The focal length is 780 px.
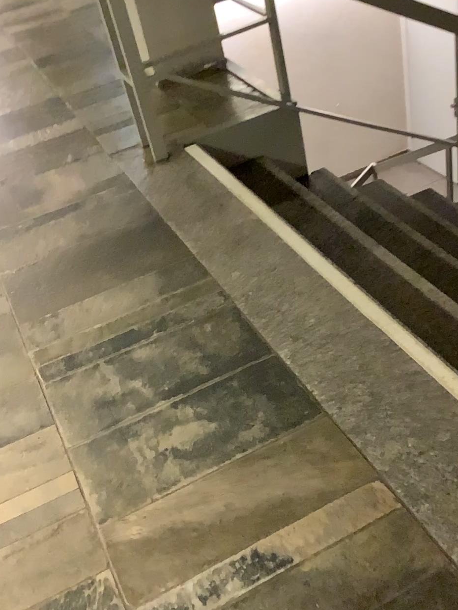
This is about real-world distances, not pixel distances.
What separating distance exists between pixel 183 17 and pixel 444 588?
9.65 feet

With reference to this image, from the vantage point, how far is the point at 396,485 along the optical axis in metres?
1.63

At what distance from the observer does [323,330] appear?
2.09 meters

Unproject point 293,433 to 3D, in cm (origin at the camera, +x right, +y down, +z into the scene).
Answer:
(15, 30, 182)

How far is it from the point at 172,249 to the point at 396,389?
3.34 feet

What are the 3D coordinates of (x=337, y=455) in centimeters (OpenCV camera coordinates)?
(24, 34, 173)

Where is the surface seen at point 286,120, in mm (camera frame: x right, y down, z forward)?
(258, -830, 3513)

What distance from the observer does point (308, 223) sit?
109 inches

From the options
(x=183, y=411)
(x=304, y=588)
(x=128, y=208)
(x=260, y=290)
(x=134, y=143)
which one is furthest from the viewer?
(x=134, y=143)

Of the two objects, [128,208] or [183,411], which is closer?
[183,411]

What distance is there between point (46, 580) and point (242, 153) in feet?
7.07

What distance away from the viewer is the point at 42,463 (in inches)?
75.1

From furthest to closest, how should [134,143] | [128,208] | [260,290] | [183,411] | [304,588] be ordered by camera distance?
[134,143] > [128,208] > [260,290] > [183,411] > [304,588]

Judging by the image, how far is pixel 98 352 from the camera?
7.25 feet

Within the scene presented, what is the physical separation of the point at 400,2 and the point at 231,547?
256 centimetres

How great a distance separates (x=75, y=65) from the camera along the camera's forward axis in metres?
4.38

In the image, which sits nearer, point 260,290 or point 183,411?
point 183,411

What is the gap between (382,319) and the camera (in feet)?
6.82

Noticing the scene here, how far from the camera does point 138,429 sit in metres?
1.93

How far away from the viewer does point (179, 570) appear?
1.58 meters

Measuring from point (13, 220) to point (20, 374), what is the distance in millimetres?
941

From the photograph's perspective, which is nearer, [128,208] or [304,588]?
[304,588]

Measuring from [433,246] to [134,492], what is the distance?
65.5 inches
